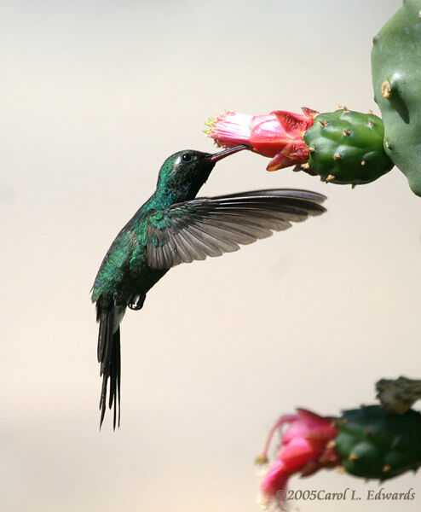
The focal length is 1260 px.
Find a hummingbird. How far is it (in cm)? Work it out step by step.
Position in the image: (181, 243)
Edges: (99, 328), (245, 148)
Apparent size = √((245 - 99)² + (328 - 148)²) = 232 px
Real size ≈ 6.5 cm
Distance = focal length × real size / apparent size = 1260 × 6.5 / 232 = 35.3 cm
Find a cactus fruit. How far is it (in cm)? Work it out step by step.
Position in the image: (347, 148)
Edges: (304, 136), (391, 161)
Apparent size = √((391 - 304)² + (161 - 136)²) = 91 px
Real size ≈ 2.3 cm
Distance = focal length × real size / apparent size = 1260 × 2.3 / 91 = 31.8 cm
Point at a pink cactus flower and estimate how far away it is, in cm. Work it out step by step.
Position in the image: (266, 135)
Edges: (205, 130), (303, 140)
Apparent size = √((303 - 205)² + (140 - 130)²) = 99 px
Real size ≈ 2.6 cm
Distance = focal length × real size / apparent size = 1260 × 2.6 / 99 = 33.1 cm
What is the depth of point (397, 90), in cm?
30.3
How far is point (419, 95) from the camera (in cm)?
30.0
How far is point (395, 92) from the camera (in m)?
0.303
